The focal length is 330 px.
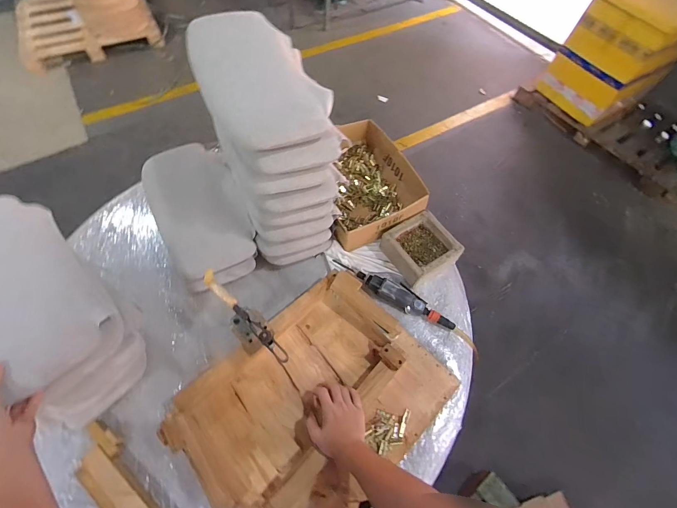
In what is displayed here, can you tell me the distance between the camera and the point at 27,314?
64.7 cm

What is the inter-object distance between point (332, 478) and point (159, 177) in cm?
86.8

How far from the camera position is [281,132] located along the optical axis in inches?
24.54

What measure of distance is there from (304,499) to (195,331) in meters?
0.467

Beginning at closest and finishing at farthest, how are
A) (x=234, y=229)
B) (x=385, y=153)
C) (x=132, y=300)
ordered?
(x=132, y=300)
(x=234, y=229)
(x=385, y=153)

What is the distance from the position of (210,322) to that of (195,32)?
0.697 metres

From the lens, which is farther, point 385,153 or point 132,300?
point 385,153

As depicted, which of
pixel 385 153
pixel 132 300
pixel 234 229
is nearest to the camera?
pixel 132 300

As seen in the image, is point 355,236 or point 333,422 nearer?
point 333,422

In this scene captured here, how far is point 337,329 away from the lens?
32.66 inches

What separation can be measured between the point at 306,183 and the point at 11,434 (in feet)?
2.059

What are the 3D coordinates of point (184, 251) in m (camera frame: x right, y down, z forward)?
(-0.402, -0.006, 0.857)

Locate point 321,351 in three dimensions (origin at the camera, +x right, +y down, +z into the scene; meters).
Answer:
(-0.043, 0.243, 0.817)

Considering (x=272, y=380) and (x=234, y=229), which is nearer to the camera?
(x=272, y=380)

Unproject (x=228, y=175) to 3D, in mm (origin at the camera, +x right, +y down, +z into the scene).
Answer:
(-331, -236, 993)

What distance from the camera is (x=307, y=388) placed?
2.506 ft

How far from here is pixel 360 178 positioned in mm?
1109

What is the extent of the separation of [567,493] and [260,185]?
5.961 feet

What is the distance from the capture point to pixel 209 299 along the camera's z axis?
34.88 inches

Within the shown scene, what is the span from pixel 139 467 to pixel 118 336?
0.305m

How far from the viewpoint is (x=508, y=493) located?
3.733 ft

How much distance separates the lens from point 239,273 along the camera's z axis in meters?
0.883

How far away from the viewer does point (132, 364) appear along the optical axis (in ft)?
2.365
